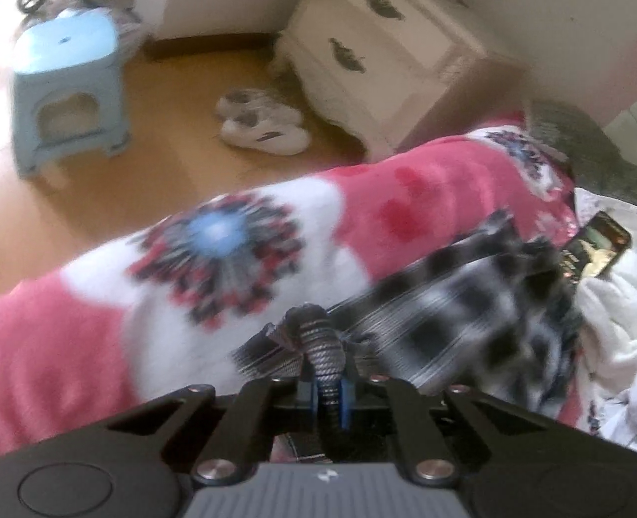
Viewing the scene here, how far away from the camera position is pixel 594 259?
0.442 metres

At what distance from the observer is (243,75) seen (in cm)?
111.2

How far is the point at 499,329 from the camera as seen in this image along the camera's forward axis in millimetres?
295

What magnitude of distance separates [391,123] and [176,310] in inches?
33.38

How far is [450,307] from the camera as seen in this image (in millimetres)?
291

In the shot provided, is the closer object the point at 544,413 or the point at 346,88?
the point at 544,413

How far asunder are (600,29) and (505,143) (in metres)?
0.659

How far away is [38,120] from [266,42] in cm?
88.1

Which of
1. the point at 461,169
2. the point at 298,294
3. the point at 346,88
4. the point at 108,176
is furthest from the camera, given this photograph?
the point at 346,88

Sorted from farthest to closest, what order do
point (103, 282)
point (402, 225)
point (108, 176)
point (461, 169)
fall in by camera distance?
point (108, 176), point (461, 169), point (402, 225), point (103, 282)

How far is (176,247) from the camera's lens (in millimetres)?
244

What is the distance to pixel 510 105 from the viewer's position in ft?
3.173

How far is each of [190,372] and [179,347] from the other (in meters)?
0.016

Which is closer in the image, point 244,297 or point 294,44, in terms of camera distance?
point 244,297

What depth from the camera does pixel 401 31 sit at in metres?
0.767

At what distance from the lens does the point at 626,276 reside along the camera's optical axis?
407mm

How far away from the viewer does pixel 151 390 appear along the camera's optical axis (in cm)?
18.7

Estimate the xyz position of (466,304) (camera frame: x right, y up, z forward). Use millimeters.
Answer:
(126, -38, 296)

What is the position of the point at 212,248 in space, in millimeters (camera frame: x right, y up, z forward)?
(-74, 8, 252)

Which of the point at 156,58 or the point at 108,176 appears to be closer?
the point at 108,176

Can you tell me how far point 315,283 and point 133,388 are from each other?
0.484 feet

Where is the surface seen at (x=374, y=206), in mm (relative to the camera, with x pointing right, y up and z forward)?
(53, 49, 345)

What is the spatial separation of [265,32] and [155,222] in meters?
0.842
